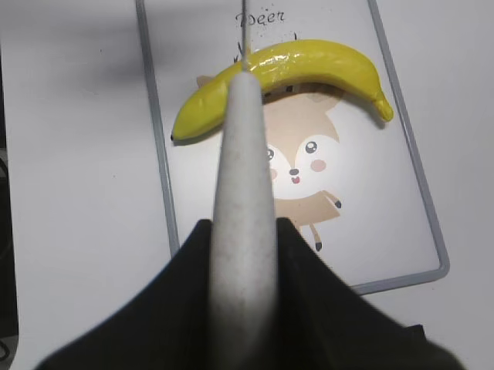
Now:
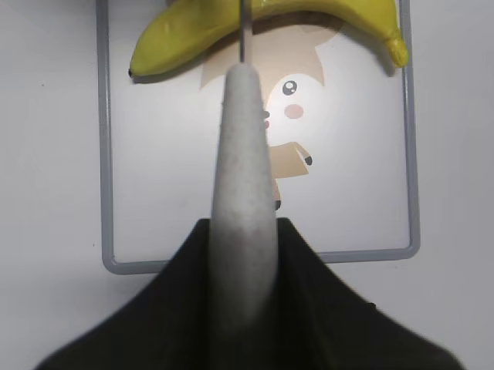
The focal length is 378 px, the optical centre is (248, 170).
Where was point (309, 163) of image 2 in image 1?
[339, 206]
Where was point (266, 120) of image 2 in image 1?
[297, 176]
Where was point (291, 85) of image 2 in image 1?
[312, 145]
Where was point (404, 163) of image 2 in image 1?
[419, 195]
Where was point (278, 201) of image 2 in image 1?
[319, 243]
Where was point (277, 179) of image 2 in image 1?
[314, 224]
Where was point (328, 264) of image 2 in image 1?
[372, 294]
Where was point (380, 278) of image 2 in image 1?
[421, 300]
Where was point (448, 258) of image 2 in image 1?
[477, 273]
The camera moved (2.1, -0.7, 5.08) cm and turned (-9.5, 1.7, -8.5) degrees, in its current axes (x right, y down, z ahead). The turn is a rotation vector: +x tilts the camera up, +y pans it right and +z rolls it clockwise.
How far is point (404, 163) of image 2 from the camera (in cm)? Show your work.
In image 1: (419, 195)
Lens distortion: small
Corrected for the turn = (419, 195) rotated by (9.5, -1.7, 8.5) degrees = (404, 156)
Shift in y = 156 - 163 = -7 px, too small to triangulate
Depth ≈ 27.1 cm
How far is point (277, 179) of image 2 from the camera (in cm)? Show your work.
In image 1: (314, 224)
Lens distortion: small
Corrected for the turn = (314, 224) rotated by (9.5, -1.7, 8.5) degrees = (298, 169)
Shift in x = 298 - 277 = 21 px
Pixels from centre = 298 - 248 = 50 px
Depth = (focal length * move right - pixels from centre * move ahead) / shift = (378 * 2.1 - 50 * 5.08) / 21 = (793.8 - 254) / 21 = 539.8 / 21 = 25.7 cm
